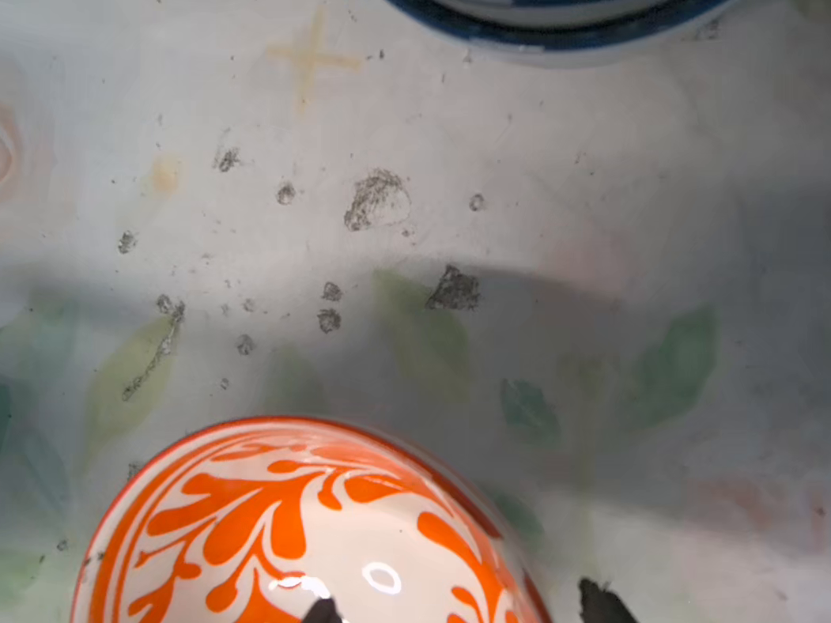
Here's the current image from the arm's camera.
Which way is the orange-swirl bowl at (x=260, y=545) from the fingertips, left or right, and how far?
Roughly 2.0 in to the left for the orange-swirl bowl at (x=260, y=545).
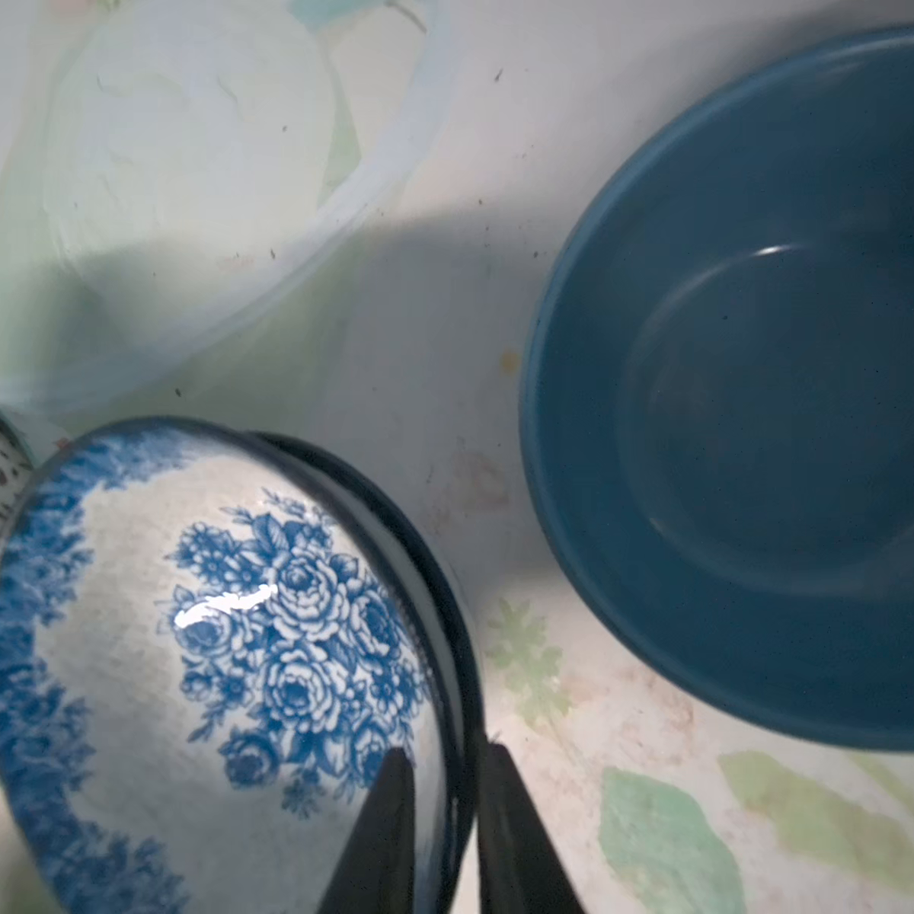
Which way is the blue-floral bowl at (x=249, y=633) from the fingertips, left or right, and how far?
Roughly 1.9 in to the left for the blue-floral bowl at (x=249, y=633).
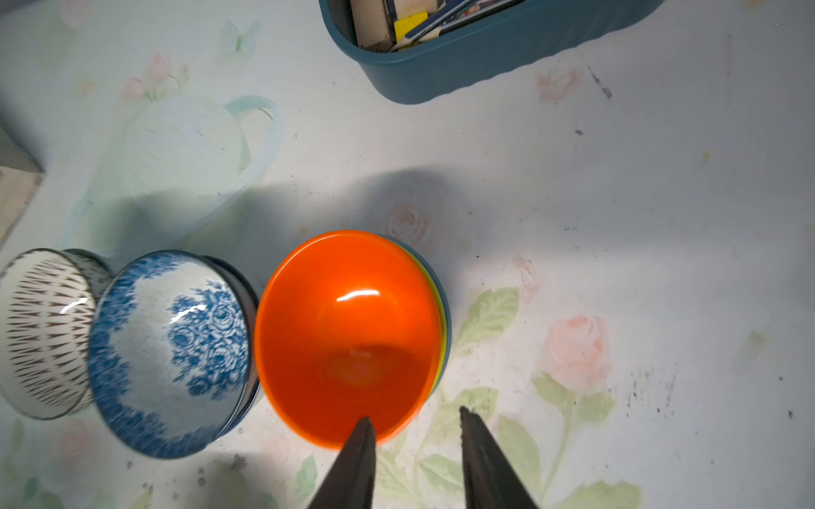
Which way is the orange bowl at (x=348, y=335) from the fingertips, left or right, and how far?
Roughly 1.7 in to the left for the orange bowl at (x=348, y=335).
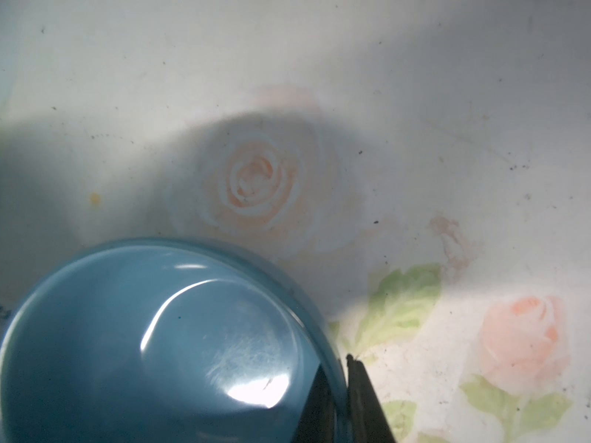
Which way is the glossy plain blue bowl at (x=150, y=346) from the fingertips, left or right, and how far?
Roughly 3.4 in to the left for the glossy plain blue bowl at (x=150, y=346).
